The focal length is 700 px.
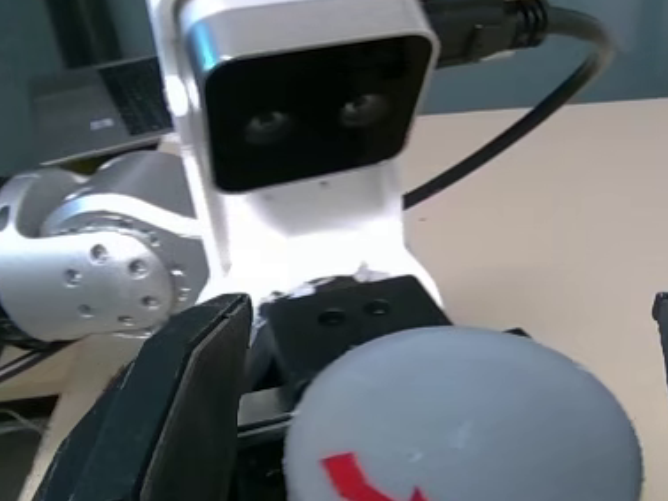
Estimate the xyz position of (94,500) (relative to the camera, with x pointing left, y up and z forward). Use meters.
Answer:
(0.025, -0.027, 0.075)

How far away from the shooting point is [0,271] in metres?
0.227

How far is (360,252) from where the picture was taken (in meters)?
0.174

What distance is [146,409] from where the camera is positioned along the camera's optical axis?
8.7 centimetres

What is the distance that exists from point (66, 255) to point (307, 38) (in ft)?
0.426

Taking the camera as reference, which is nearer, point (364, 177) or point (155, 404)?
point (155, 404)

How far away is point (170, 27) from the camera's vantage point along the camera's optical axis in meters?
0.138

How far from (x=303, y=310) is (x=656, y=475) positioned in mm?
225

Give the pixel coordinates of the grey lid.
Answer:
[461, 462]

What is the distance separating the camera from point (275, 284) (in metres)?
0.168

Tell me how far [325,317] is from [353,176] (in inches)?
1.40

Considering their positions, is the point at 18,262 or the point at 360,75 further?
the point at 18,262

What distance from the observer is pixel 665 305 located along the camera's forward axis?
0.378 feet

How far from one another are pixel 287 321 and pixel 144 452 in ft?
0.227

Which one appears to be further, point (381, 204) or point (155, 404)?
point (381, 204)

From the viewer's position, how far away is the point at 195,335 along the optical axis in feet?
0.335

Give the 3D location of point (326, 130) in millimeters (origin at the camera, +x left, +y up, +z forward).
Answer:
(1, 24, 140)

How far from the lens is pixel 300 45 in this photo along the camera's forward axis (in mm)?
124
